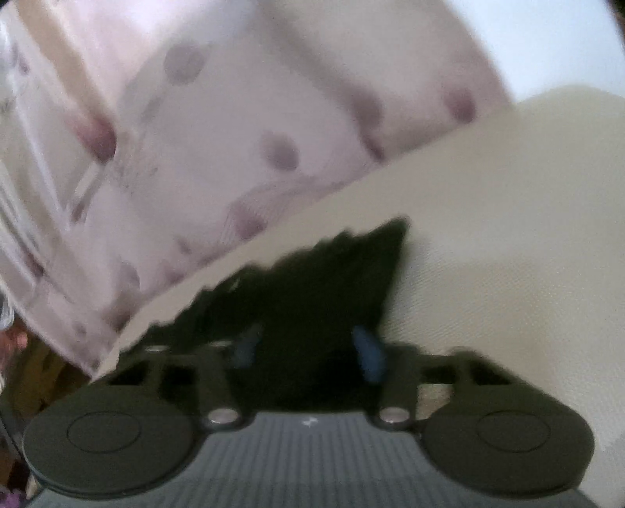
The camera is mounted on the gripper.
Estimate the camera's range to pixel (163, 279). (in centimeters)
66.0
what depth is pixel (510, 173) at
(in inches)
9.7
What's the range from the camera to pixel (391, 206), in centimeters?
34.7
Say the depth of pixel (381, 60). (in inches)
12.7
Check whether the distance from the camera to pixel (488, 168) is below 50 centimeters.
yes
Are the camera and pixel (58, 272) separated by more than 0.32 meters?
yes
